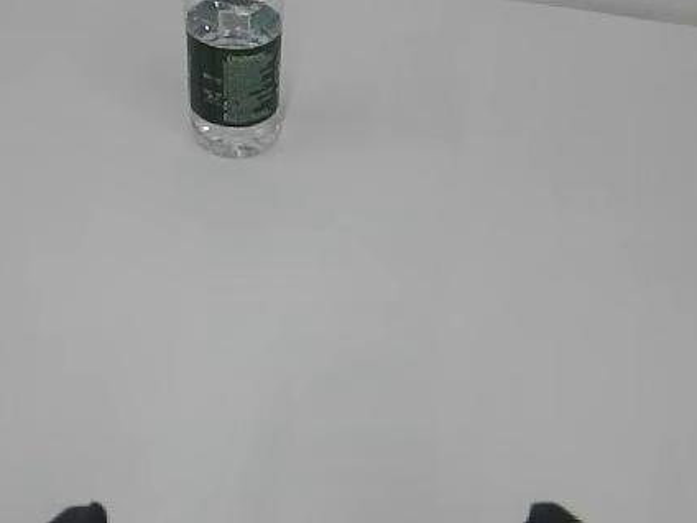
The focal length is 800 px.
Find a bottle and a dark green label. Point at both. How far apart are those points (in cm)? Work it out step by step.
Bottle: pixel (234, 32), depth ≈ 47.2 cm
Dark green label: pixel (234, 81), depth ≈ 49.2 cm
Gap across the image ≈ 2.1 cm
Depth gap = 49.2 − 47.2 = 2.0 cm
Distance = √(gap across the image² + depth gap²) = √(2.1² + 2.0²) = 2.9 cm
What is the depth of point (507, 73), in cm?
62.0
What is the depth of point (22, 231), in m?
0.478
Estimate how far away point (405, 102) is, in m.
0.586
